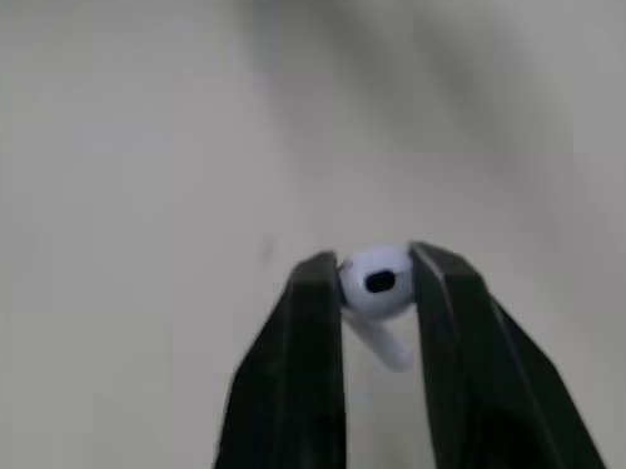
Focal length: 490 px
### Give me the range from the camera to the point at (440, 308).
A) 7.6 cm B) 4.5 cm
A)

### How far from the camera would you say the point at (460, 379) is?
A) 12.8 cm B) 6.6 cm
B)

### Please report the distance between the lens and the point at (470, 305).
A) 36.7 cm B) 12.4 cm C) 7.2 cm D) 21.4 cm
C)

### The point at (418, 249) — depth?
A) 9.1 cm B) 17.9 cm C) 35.3 cm
A)

### Distance of the point at (247, 362) from the lens?
A) 6.9 cm B) 14.3 cm C) 3.4 cm
A)

### Distance between the point at (460, 379) and the point at (547, 367) please
1.2 cm

### Where along the depth axis is the point at (547, 367), counting from the camera?
A) 6.5 cm B) 11.7 cm
A)

